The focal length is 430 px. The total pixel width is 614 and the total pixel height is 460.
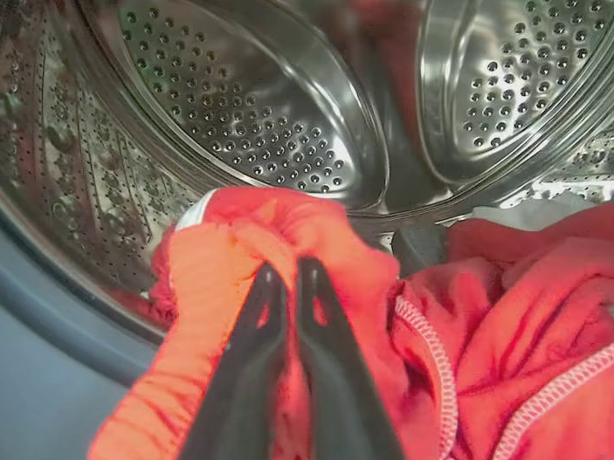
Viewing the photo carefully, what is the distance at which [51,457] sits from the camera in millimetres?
142

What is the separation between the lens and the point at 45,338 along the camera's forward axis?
0.169 m

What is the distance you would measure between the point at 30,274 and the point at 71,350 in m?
0.039

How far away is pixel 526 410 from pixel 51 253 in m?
0.208

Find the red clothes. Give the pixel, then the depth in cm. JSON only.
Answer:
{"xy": [518, 351], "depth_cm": 13.9}

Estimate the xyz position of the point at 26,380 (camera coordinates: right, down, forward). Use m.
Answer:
(-0.105, 0.056, 0.152)

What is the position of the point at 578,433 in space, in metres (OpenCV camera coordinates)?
(0.084, 0.063, 0.130)

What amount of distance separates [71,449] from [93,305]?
70 millimetres

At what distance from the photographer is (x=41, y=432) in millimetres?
145

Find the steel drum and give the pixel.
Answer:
[247, 106]

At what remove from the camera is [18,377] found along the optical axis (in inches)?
5.93

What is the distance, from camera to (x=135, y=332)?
0.203m

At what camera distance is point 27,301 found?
0.172 meters

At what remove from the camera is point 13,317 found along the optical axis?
163 millimetres

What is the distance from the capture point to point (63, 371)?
0.544 ft
